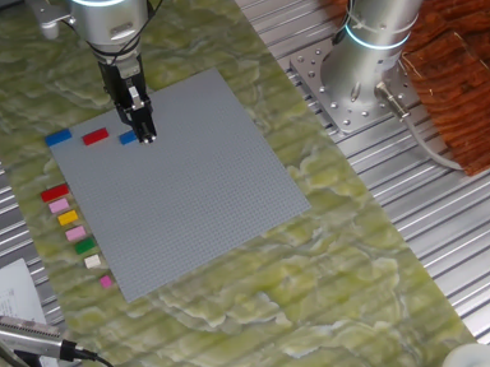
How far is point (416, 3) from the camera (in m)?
1.000
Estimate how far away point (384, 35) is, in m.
1.051
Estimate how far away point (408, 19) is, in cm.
103.1
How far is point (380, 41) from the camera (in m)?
1.065
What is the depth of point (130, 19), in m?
0.722
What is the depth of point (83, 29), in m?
0.729
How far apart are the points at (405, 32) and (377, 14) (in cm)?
7.9
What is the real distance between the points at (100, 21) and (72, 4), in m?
0.037
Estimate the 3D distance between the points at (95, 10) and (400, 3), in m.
0.535
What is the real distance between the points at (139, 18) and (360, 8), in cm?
46.3
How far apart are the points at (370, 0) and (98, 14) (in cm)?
51.2
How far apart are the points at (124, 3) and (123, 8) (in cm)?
0.7
